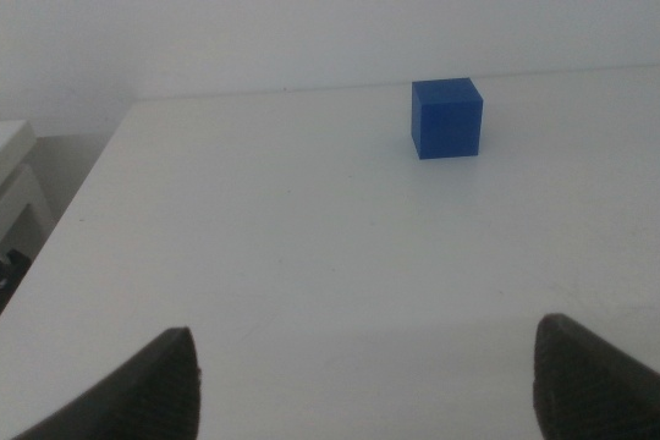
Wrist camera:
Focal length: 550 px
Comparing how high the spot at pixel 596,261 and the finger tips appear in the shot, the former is higher.
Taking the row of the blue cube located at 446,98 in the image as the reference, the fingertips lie below it.
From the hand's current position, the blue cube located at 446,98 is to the right.
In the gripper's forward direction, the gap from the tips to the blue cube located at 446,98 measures 13.7 in.
